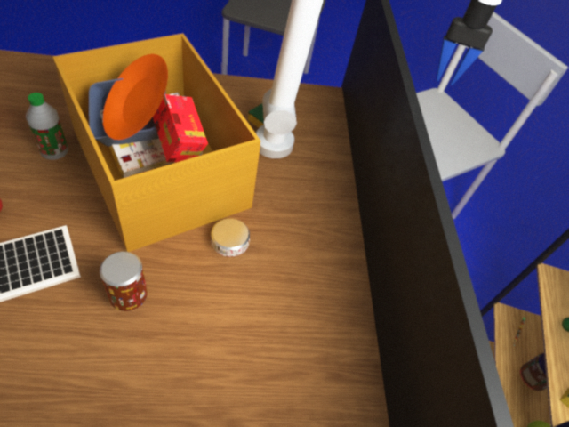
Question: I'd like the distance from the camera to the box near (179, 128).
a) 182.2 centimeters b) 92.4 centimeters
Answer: b

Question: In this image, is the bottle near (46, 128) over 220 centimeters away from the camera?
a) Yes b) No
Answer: b

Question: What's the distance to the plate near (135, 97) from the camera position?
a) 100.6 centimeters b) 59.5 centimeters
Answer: a

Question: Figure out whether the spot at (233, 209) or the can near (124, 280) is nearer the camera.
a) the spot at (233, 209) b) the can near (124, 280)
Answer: b

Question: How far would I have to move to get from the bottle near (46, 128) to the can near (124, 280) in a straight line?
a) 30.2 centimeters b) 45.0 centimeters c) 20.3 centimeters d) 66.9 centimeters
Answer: b

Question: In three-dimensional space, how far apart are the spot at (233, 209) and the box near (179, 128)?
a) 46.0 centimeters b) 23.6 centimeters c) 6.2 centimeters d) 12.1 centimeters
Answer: b

